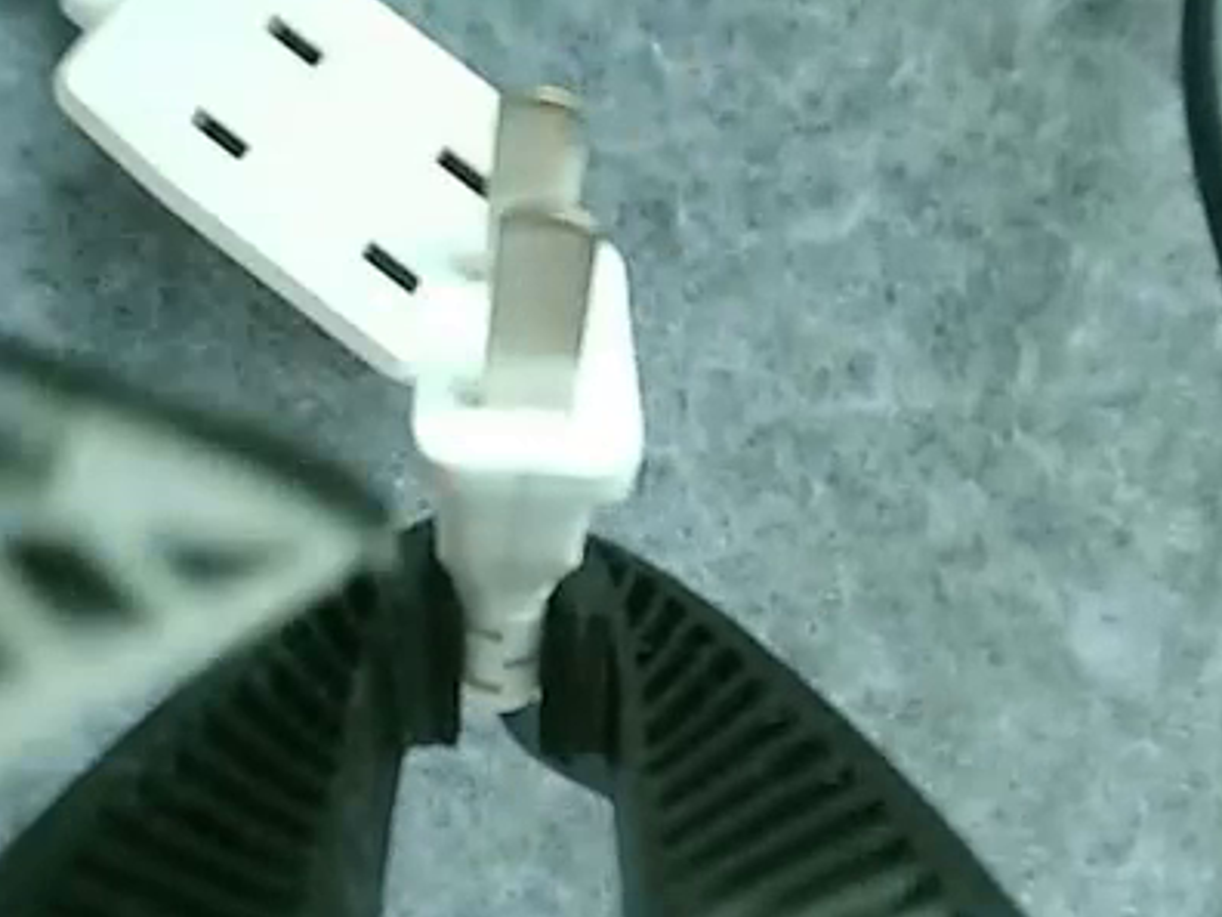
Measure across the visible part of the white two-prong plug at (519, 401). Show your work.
Actual size ≈ 1.7 cm
Opposite edges: (415, 410), (636, 392)
Size in pixels = √((636 − 415)² + (410 − 392)²) = 222 px
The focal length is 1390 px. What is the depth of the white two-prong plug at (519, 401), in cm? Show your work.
Distance from the camera = focal length × actual size ÷ size in pixels = 1390 × 1.7 ÷ 222 = 10.6 cm
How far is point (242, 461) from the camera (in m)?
0.156
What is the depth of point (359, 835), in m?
0.096
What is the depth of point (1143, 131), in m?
0.162
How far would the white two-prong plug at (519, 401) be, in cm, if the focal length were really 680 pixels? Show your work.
Distance from the camera = focal length × actual size ÷ size in pixels = 680 × 1.7 ÷ 222 = 5.2 cm
